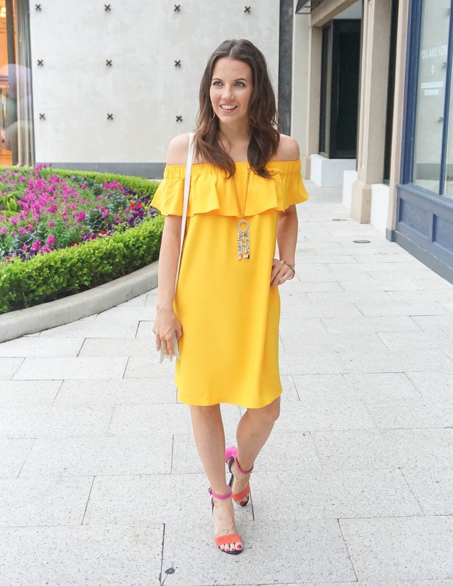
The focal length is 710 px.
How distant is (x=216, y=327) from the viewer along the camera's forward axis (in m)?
2.45

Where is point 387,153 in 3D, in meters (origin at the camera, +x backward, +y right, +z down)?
(-9.91, 2.24, -1.94)

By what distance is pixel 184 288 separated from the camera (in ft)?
8.03

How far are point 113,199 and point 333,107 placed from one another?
6.74 metres

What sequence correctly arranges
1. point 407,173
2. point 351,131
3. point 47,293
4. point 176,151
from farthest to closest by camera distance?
point 351,131, point 407,173, point 47,293, point 176,151

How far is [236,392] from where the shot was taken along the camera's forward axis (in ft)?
8.21

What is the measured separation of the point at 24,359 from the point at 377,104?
6723 mm

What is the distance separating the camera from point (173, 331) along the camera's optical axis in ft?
8.00

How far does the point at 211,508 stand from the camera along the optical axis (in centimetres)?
290

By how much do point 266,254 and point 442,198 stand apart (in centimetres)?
525

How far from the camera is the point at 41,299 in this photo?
5.78m

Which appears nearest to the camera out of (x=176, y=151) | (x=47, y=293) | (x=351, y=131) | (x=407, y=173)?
(x=176, y=151)

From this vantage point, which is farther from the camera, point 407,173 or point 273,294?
point 407,173

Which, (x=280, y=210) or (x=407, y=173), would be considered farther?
(x=407, y=173)

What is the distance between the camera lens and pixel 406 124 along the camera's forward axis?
8414mm

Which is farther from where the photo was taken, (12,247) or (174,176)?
(12,247)

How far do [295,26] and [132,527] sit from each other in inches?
561

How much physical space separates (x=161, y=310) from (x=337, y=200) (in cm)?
1046

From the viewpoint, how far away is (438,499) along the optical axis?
116 inches

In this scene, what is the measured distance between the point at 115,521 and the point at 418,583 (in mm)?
1159

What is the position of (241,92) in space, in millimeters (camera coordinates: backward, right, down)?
(-2344, 51, -660)

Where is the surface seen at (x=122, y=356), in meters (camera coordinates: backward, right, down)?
(-4.79, -0.70, 0.43)

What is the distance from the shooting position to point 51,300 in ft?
19.3
